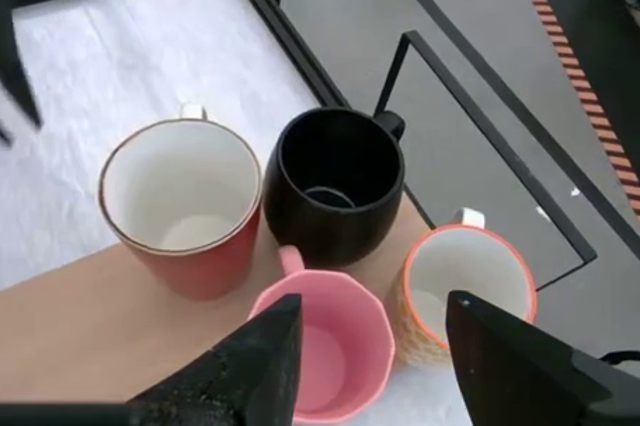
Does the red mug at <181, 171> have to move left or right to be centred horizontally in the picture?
right
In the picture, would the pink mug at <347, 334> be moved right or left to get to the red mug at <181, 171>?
left
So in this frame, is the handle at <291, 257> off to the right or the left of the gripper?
left
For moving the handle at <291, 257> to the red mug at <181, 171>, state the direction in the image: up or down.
up
